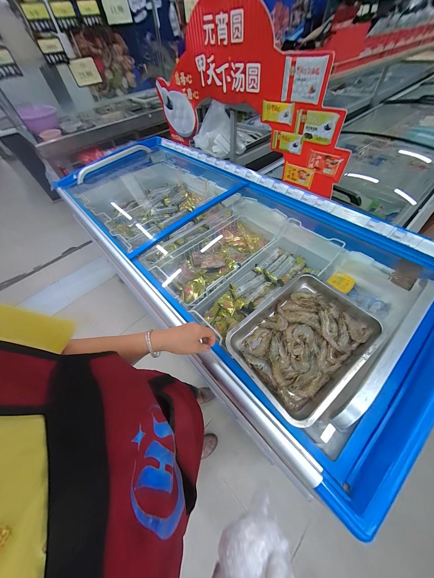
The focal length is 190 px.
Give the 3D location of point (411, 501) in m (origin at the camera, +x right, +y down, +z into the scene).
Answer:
(1.320, 1.443, 1.272)

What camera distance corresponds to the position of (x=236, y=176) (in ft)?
3.821

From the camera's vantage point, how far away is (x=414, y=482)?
4.362ft

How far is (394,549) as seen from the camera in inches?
46.85

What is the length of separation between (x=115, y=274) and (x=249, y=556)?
208.0 cm

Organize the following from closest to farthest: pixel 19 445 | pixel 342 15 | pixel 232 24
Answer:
pixel 19 445
pixel 232 24
pixel 342 15

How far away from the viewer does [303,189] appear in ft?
3.017

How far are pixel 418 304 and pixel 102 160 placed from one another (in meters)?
1.763

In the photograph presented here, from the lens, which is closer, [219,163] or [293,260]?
[293,260]

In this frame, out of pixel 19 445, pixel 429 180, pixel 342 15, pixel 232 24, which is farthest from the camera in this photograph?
pixel 429 180

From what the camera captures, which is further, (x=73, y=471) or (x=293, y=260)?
(x=293, y=260)

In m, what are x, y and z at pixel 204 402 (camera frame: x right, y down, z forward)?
(-0.078, 0.726, 1.198)

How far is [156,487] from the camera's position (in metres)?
0.217

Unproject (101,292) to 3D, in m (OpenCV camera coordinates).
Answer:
(-1.195, 0.040, 1.943)

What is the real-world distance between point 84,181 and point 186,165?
75.2 cm

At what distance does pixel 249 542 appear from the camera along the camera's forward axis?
0.910 feet

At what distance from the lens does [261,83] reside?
3.095ft

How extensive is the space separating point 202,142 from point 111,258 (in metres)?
1.420

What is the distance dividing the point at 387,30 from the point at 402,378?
2291 millimetres

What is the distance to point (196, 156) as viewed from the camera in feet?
4.344

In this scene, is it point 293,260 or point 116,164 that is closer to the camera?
point 293,260

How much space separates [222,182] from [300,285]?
969mm

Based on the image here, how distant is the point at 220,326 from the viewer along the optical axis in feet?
2.617
